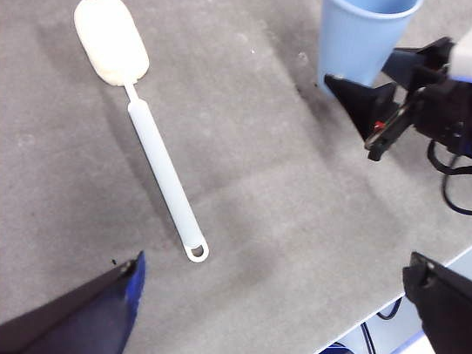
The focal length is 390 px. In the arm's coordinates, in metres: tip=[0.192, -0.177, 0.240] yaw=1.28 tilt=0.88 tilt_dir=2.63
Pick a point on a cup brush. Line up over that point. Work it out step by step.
Cup brush: at (163, 169)
Where the gripper would land: (206, 346)
Gap right in the picture ≈ -0.054 m
Gap up in the picture ≈ 0.147 m
Picture right, in the arm's axes = (cos(yaw), sin(yaw)) = (cos(1.28), sin(1.28)) = (0.287, 0.958)
Picture up, in the arm's axes = (-sin(yaw), cos(yaw)) = (-0.958, 0.287)
Move = gap right · picture right + gap up · picture up = -0.054 · (0.287, 0.958) + 0.147 · (-0.958, 0.287) = (-0.156, -0.010) m
Goal = tip + move = (0.192, -0.177) + (-0.156, -0.010) = (0.036, -0.187) m
Distance to move = √((-0.156)² + (-0.010)²) = 0.156 m
Lined up to begin with (within 0.02 m)? 0.156 ≥ 0.02, so no
